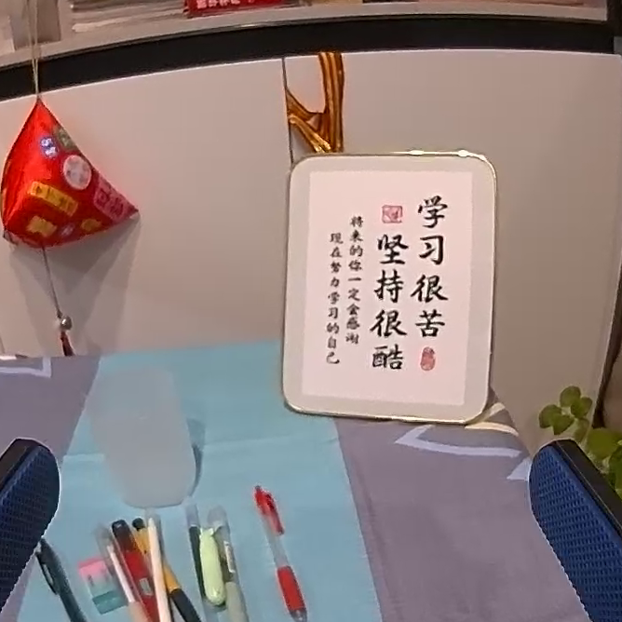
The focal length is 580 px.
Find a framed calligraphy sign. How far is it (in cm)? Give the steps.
Location: (388, 283)
Edge pixels: (385, 419), (394, 152)
Span in pixels = sqrt((394 - 385)^2 + (419 - 152)^2) = 267 px
Real span: about 24.3 cm
Depth = focal length * real span / span in pixels = 580 * 24.3 / 267 = 52.8 cm
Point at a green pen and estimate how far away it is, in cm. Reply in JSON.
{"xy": [212, 562], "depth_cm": 35.5}
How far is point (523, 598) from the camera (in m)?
0.313
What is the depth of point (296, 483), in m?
0.445
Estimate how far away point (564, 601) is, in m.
0.301
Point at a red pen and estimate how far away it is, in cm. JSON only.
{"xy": [282, 565], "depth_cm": 36.6}
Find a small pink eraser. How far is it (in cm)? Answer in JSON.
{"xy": [99, 583], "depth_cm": 34.3}
